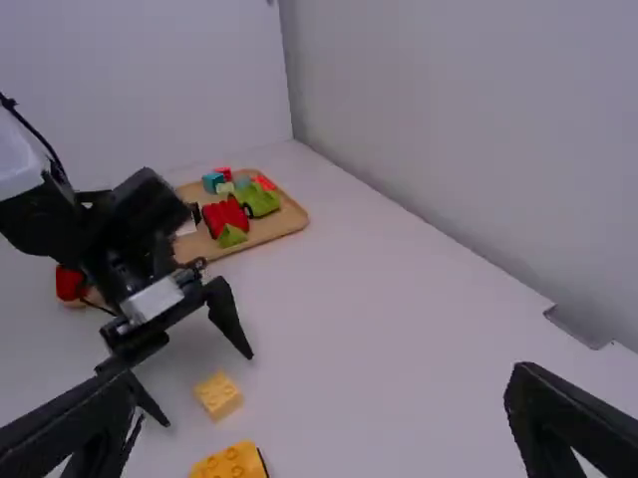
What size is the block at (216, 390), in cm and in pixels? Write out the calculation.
Real span ≈ 3.9 cm
Edges: (208, 379), (231, 412)
Span in the image = √((231 - 208)² + (412 - 379)²) = 40 px
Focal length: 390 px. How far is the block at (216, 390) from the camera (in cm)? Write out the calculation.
Depth = focal length × real span / span in the image = 390 × 3.9 / 40 = 38.0 cm
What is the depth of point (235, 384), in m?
0.399
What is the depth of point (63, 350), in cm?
45.0
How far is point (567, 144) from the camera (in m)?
0.421
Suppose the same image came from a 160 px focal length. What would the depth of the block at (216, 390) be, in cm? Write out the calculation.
Depth = focal length × real span / span in the image = 160 × 3.9 / 40 = 15.6 cm
